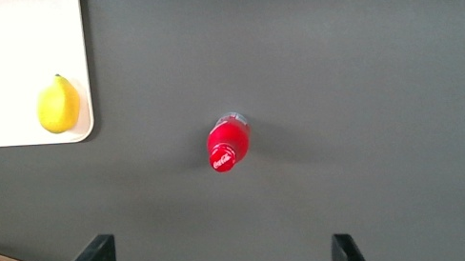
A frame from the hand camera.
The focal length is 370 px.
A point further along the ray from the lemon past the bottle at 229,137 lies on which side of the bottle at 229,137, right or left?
right

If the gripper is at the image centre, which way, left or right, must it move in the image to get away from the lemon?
right

